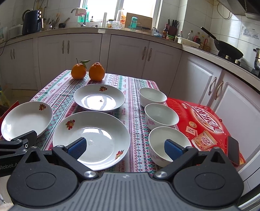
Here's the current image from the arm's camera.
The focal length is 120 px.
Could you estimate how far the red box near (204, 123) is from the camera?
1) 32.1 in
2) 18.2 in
2)
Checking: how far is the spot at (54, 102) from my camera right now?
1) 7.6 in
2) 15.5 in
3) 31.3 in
2)
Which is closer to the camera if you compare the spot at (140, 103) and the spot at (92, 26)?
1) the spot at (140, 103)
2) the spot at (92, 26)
1)
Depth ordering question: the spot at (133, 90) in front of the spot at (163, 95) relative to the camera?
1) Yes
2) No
2)
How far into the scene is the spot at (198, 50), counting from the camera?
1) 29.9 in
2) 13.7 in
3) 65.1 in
1)
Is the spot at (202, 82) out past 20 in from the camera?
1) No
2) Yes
2)
